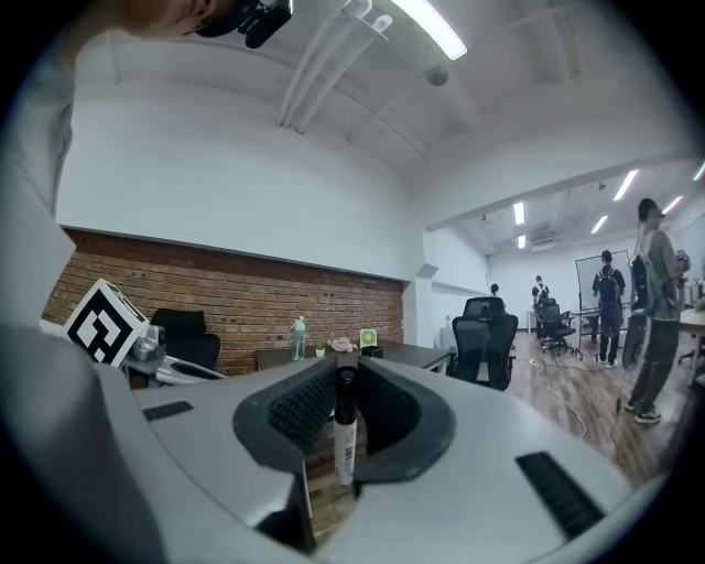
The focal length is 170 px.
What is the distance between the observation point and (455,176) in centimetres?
171.9

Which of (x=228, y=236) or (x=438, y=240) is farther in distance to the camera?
(x=438, y=240)

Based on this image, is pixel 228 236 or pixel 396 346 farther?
pixel 396 346

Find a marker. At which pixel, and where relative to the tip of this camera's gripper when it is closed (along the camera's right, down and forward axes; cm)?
(344, 430), offset (0.2, 6.6, -0.4)

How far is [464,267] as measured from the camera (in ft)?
11.44

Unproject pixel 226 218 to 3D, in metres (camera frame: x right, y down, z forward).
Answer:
(-0.839, -0.398, 0.930)

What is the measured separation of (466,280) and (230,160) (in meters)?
4.52

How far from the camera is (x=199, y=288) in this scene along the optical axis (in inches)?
35.05

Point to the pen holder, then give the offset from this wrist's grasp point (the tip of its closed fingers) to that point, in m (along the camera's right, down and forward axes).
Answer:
(371,351), offset (0.117, 0.343, 0.733)

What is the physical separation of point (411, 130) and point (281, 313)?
269.0cm

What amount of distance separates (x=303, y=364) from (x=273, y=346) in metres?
1.27

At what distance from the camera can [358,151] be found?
183.3 cm

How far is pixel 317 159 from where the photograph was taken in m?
1.43

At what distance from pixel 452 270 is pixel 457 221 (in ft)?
4.55

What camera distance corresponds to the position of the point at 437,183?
6.311 ft

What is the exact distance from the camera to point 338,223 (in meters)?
1.49

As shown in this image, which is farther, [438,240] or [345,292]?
[438,240]

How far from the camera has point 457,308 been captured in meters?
3.19

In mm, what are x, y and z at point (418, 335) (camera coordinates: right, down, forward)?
(829, 715, 1920)
